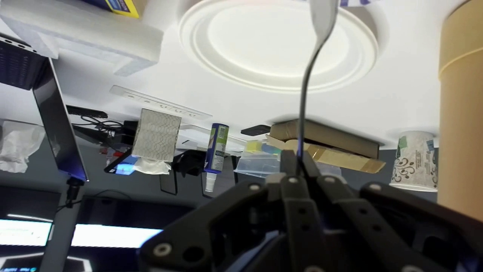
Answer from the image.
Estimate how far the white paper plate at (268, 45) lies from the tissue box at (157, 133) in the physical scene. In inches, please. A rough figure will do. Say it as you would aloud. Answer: Twenty inches.
